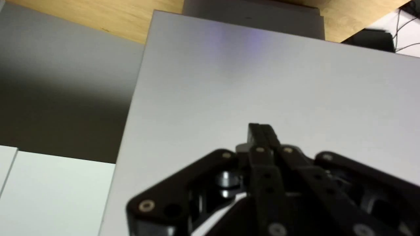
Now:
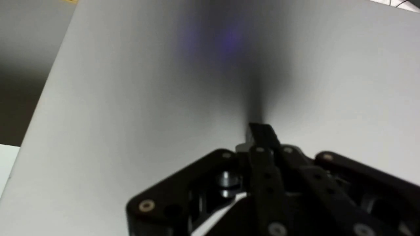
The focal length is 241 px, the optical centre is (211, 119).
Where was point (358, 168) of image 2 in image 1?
on the gripper
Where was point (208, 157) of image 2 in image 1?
on the gripper
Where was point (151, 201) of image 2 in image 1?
on the gripper
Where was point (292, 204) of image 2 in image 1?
on the gripper
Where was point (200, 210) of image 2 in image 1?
on the gripper
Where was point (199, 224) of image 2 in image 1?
on the gripper
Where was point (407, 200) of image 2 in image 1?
on the gripper
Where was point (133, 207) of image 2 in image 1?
on the gripper
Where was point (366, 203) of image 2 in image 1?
on the gripper
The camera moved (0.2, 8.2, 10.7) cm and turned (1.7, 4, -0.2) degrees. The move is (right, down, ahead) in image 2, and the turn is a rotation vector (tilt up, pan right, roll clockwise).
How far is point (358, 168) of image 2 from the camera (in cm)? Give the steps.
In image 1: it moves with the camera, so can't triangulate
Depth by eye ≈ 11.0 cm
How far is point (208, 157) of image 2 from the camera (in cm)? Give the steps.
In image 1: it moves with the camera, so can't triangulate
Depth by eye ≈ 11.8 cm
